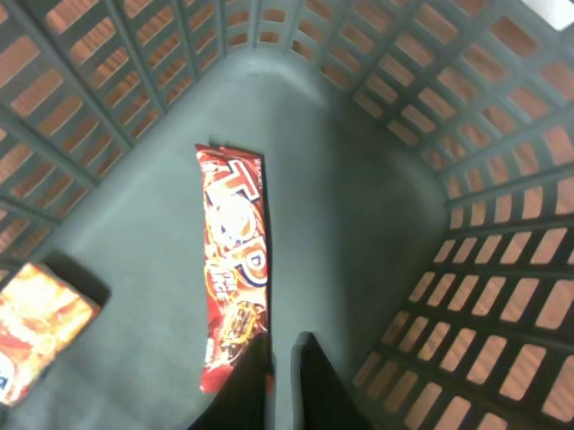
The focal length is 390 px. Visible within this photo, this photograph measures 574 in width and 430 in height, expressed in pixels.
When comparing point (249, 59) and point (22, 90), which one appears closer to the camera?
point (22, 90)

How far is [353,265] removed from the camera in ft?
0.934

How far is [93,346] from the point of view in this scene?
0.245 meters

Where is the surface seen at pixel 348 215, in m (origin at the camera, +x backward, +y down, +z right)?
(-0.292, 0.000, 0.046)

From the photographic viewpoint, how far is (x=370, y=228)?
294 mm

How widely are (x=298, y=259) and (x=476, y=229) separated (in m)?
0.125

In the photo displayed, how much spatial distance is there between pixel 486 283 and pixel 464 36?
0.462 feet

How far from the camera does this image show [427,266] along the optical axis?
29.0cm

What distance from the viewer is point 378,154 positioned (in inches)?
12.04

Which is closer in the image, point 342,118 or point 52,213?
point 52,213

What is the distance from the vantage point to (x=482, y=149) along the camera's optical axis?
260 millimetres

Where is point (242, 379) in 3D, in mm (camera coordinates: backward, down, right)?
(-69, 29, -8)

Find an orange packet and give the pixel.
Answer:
(16, 329)

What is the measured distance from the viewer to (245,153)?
27.8 centimetres

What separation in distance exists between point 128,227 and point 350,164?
0.168 meters

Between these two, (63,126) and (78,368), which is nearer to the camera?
(63,126)

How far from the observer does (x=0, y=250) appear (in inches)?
7.59

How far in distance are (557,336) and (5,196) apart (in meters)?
0.248
